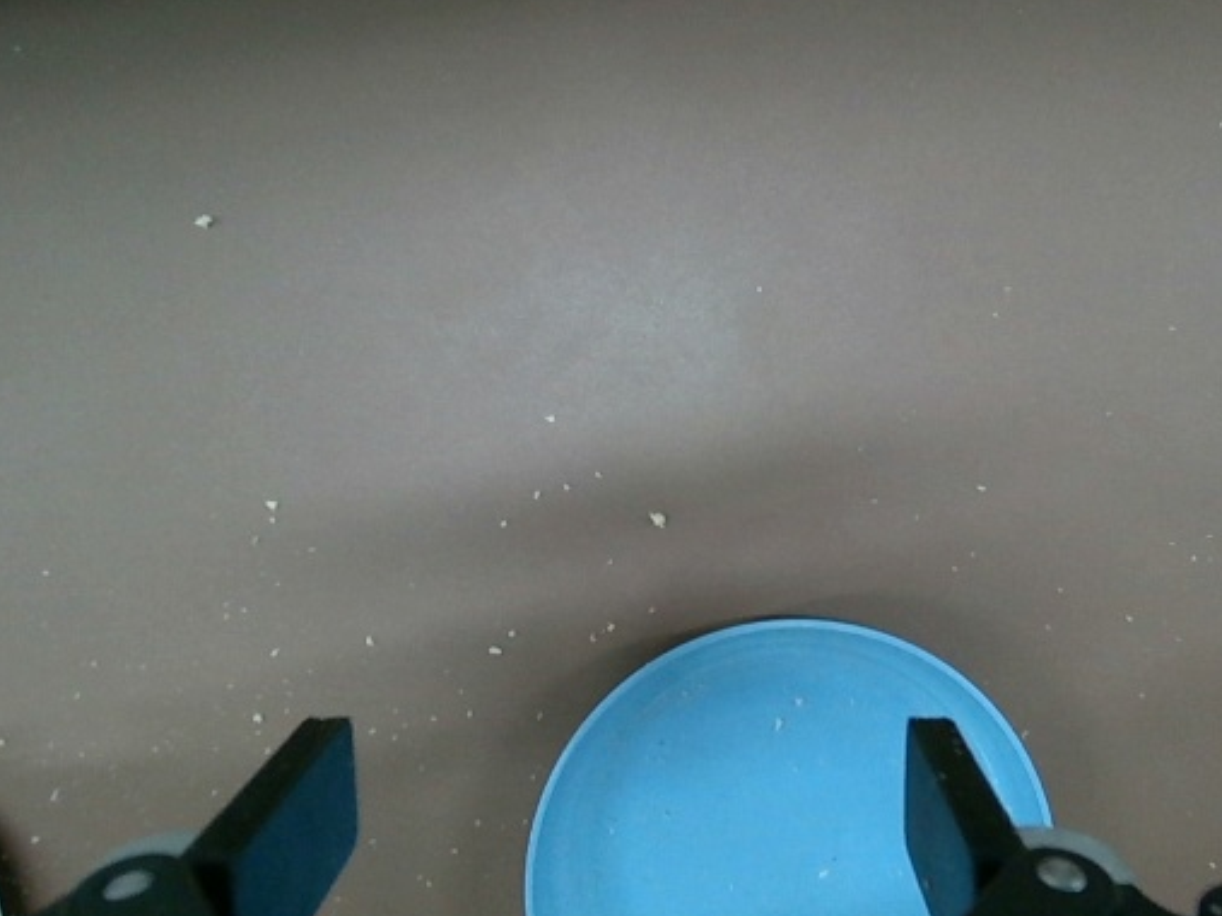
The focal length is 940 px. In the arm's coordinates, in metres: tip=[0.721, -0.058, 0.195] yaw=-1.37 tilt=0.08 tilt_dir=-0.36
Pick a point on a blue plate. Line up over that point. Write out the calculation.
Blue plate: pixel (758, 762)
Where the gripper would land: (645, 533)
Offset right in the image ≈ 0.043 m
Offset up in the image ≈ -0.089 m
Image right, in the arm's axes = (cos(yaw), sin(yaw)) = (cos(-1.37), sin(-1.37)) = (0.199, -0.980)
Image up, in the arm's axes = (-sin(yaw), cos(yaw)) = (0.980, 0.199)
Move = offset right × image right + offset up × image up = 0.043 × (0.199, -0.980) + (-0.089) × (0.980, 0.199) = (-0.079, -0.060) m
Target = tip + move = (0.721, -0.058) + (-0.079, -0.060) = (0.642, -0.118) m
Length of the move = √((-0.079)² + (-0.060)²) = 0.099 m
Lined up to begin with (within 0.02 m)? 0.099 ≥ 0.02, so no
